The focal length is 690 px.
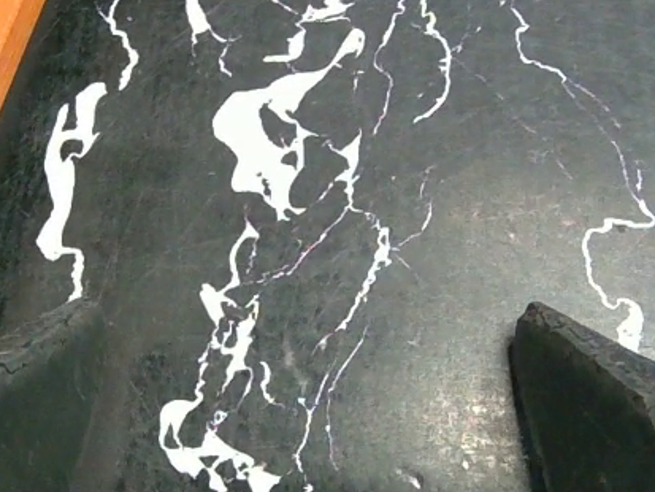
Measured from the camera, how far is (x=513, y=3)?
0.612ft

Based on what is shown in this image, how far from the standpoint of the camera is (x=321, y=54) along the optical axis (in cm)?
18.7

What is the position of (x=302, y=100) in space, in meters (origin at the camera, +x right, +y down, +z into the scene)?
(-0.007, -0.039, 0.183)

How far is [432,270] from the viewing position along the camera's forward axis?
0.162 meters

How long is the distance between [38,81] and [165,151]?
4.7cm

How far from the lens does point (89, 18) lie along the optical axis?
0.200 m

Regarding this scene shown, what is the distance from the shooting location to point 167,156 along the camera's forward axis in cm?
18.1

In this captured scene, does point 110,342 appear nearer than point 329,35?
Yes

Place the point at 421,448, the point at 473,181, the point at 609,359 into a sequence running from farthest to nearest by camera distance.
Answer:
the point at 473,181, the point at 421,448, the point at 609,359

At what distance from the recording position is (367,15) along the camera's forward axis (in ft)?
0.624

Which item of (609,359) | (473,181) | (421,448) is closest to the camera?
(609,359)

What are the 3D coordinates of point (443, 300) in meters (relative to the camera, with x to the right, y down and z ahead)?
(0.027, 0.013, 0.159)

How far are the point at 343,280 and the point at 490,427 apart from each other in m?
0.047

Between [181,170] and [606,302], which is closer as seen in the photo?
[606,302]

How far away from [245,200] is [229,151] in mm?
15

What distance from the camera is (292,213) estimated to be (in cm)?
17.1

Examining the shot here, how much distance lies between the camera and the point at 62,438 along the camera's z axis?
124 mm

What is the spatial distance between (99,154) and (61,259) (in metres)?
0.030

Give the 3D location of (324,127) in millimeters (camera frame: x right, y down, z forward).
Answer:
(-1, -31, 179)

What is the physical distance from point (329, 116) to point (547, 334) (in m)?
0.082

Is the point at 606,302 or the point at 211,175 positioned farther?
the point at 211,175

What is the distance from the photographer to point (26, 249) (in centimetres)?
17.5

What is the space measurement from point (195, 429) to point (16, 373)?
0.188 ft
